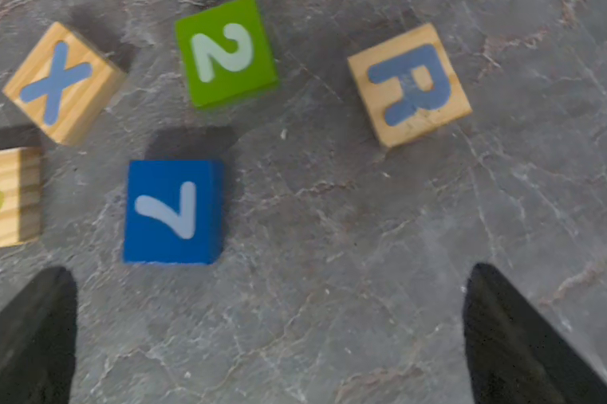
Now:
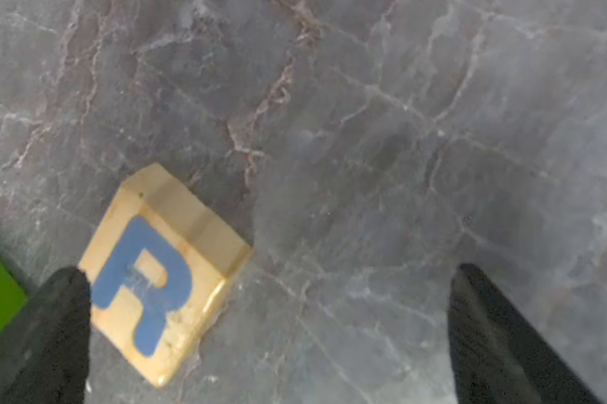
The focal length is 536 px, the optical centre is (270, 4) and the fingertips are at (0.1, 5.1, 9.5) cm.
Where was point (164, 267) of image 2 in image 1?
[432, 82]
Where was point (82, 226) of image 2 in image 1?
[341, 37]
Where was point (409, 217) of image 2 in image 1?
[574, 150]
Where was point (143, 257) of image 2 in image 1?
[421, 69]
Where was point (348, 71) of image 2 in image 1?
[579, 54]
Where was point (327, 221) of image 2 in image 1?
[520, 125]
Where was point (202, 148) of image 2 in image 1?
[460, 41]
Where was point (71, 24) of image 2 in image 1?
out of view
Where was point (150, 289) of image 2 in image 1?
[414, 89]
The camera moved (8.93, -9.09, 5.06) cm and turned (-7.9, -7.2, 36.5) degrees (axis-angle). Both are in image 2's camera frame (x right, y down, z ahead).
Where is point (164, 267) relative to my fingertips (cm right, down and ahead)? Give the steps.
Match in image 1: (432, 82)
Lens distortion: small
With the camera's turn undone = (432, 82) rotated by (7.9, 7.2, -36.5) degrees = (497, -124)
Parallax in y = -124 − 267 = -391 px
Pixels from centre = -124 − 4 = -128 px
Depth = (focal length × move down − pixels from centre × move ahead) / parallax = (536 × (-9.09) − (-128) × 5.06) / (-391) = (-4872.24 − (-647.68)) / (-391) = -4224.56 / (-391) = 10.8 cm
Right of the camera ≈ -2.1 cm
Down from the camera ≈ 5.0 cm
Offset = (right, down, depth) − fingertips = (-2.1, 5.0, 10.8) − (0.1, 5.1, 9.5) = (-2.2, -0.1, 1.3) cm
Between the fingers? maybe
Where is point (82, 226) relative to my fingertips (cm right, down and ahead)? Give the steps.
Match in image 1: (341, 37)
Lens distortion: small
With the camera's turn undone = (341, 37) rotated by (7.9, 7.2, -36.5) degrees = (390, -104)
Parallax in y = -104 − 226 = -330 px
Pixels from centre = -104 − 4 = -108 px
Depth = (focal length × move down − pixels from centre × move ahead) / parallax = (536 × (-9.09) − (-108) × 5.06) / (-330) = (-4872.24 − (-546.48)) / (-330) = -4325.76 / (-330) = 13.1 cm
Right of the camera ≈ -4.6 cm
Down from the camera ≈ 5.1 cm
Offset = (right, down, depth) − fingertips = (-4.6, 5.1, 13.1) − (0.1, 5.1, 9.5) = (-4.7, 0.0, 3.6) cm
Between the fingers? no
